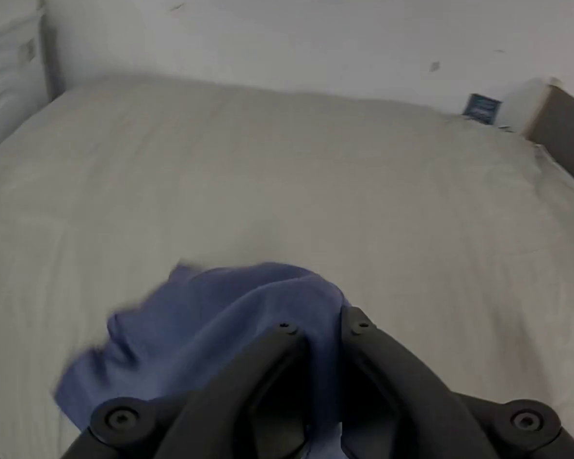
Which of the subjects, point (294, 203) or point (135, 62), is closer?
point (294, 203)

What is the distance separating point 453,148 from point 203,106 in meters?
0.772

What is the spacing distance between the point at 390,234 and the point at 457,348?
232mm

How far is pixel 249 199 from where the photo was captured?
0.497 meters

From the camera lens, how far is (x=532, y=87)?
2.571ft

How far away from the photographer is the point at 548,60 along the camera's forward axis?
0.665 metres

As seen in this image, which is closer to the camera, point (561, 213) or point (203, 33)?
point (561, 213)

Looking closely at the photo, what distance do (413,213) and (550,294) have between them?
0.366 metres

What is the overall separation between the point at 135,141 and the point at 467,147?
967 mm

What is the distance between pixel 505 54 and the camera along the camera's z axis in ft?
2.330

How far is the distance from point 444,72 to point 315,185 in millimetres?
804

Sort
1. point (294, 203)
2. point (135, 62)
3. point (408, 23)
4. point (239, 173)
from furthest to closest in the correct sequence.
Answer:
point (135, 62), point (408, 23), point (239, 173), point (294, 203)

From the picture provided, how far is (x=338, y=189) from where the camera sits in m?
0.539

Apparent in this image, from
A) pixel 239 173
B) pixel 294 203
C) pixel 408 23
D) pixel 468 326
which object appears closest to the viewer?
pixel 468 326

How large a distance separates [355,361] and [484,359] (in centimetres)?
40.6

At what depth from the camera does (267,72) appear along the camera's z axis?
88.7 centimetres

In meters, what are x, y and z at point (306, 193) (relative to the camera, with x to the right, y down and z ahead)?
(0.036, -0.070, 0.526)

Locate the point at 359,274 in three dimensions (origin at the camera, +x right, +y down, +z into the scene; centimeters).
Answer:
(11.1, 7.2, 41.6)

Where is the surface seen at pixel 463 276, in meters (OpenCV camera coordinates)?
(0.308, 0.094, 0.420)

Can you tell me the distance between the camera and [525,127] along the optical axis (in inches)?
35.36

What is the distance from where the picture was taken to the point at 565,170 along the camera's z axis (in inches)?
26.55

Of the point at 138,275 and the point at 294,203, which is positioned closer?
the point at 138,275

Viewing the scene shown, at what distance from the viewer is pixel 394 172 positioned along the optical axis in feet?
1.969
